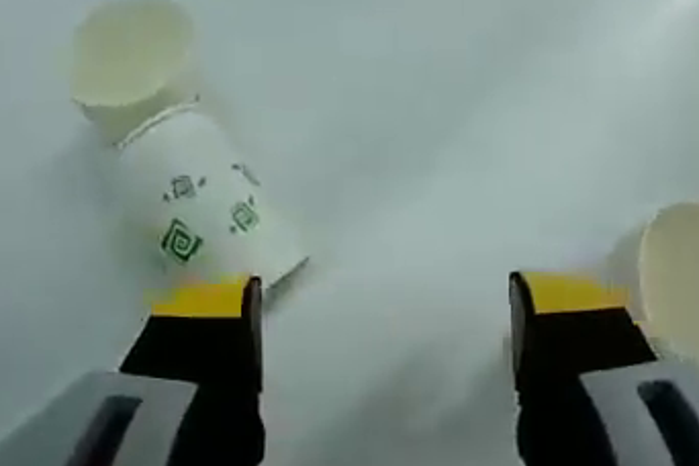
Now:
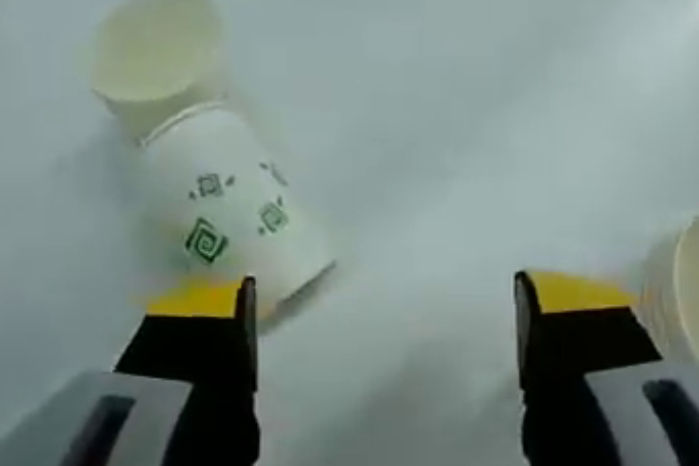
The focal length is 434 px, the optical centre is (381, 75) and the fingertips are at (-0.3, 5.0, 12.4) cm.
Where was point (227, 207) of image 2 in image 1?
[200, 207]
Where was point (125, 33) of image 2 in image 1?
[100, 40]
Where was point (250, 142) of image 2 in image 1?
[222, 143]
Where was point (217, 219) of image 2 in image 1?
[191, 220]
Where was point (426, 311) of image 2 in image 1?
[406, 307]
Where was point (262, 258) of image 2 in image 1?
[235, 256]
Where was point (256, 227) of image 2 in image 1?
[228, 226]
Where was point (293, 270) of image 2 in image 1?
[266, 267]
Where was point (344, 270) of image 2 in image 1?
[318, 266]
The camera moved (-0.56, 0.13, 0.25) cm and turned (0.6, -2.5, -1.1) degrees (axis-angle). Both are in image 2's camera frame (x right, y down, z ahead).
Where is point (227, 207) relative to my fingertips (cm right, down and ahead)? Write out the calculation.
In image 1: (200, 207)
Lens distortion: too large to triangulate
Estimated depth ≈ 15.1 cm
Right of the camera ≈ -5.8 cm
Down from the camera ≈ 5.0 cm
From the fingertips = (right, down, depth) − fingertips = (-5.8, 5.0, 15.1) − (-0.3, 5.0, 12.4) = (-5.5, 0.0, 2.7) cm
Is that point where the fingertips would close? no
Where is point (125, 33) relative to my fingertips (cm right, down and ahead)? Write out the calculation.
In image 1: (100, 40)
Lens distortion: too large to triangulate
Estimated depth ≈ 17.5 cm
Right of the camera ≈ -11.9 cm
Down from the camera ≈ -1.9 cm
From the fingertips = (right, down, depth) − fingertips = (-11.9, -1.9, 17.5) − (-0.3, 5.0, 12.4) = (-11.6, -6.9, 5.1) cm
Is that point where the fingertips would close? no
